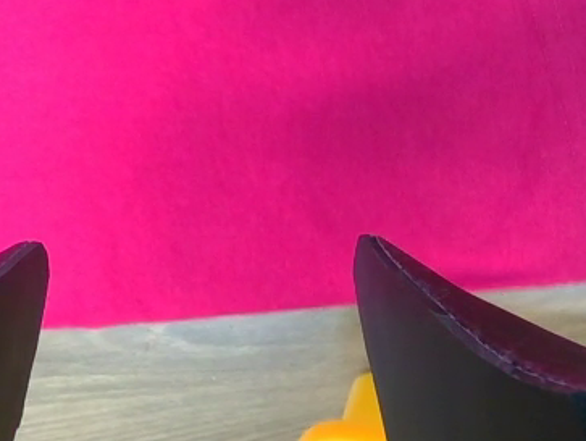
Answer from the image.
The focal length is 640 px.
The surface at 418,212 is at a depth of 9.3 in.
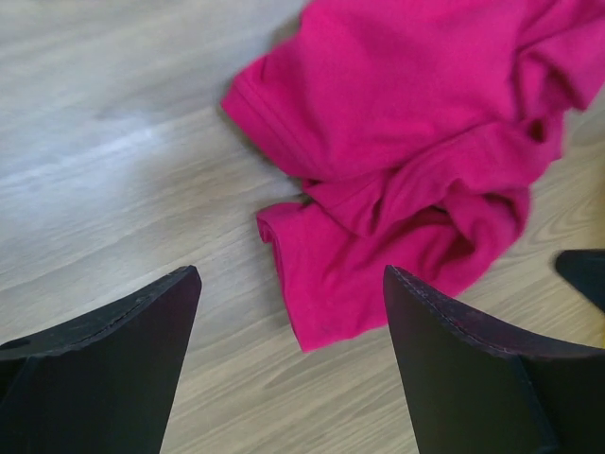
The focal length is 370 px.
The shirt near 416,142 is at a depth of 8.2 in.
